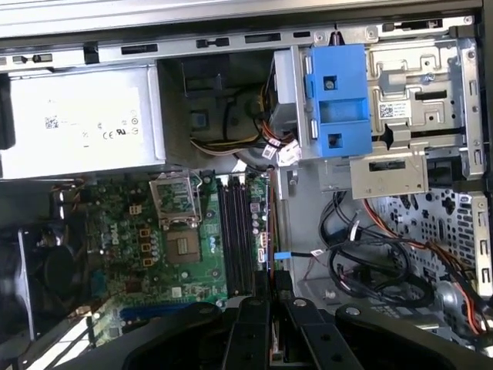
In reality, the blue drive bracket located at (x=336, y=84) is 1.6 inches wide.
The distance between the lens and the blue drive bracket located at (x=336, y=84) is 8.9 inches.
